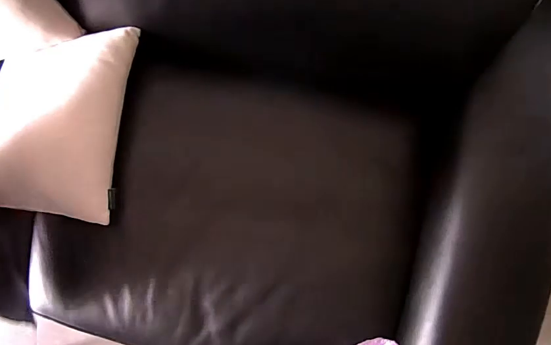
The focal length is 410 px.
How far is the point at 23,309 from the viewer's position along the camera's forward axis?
769 mm

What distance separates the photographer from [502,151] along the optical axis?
0.66 m

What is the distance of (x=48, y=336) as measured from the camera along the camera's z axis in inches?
48.83

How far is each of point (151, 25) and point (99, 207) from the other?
1.274 ft

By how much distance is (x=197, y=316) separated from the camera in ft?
2.62

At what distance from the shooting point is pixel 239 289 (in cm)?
80.8

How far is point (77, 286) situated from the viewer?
0.84 meters

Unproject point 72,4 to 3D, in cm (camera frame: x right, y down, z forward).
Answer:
(-44.7, -39.1, 76.2)

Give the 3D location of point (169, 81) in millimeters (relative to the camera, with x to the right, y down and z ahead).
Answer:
(-233, -205, 861)

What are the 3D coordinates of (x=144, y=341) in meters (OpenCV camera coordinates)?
(-0.299, 0.361, 0.809)

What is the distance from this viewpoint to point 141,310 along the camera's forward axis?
80.1 cm

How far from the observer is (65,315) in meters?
0.84

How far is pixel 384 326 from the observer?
2.728 feet
